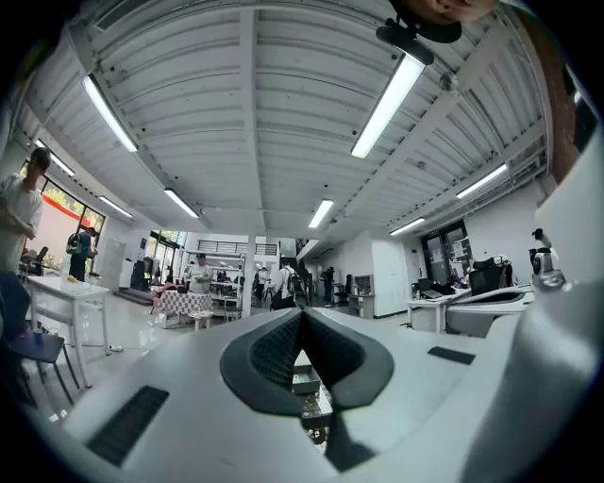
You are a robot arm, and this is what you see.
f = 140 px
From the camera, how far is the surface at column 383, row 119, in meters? 1.02 m
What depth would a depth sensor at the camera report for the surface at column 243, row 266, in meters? 4.31 m
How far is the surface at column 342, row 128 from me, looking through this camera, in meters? 1.55 m
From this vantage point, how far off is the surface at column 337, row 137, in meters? 1.68 m
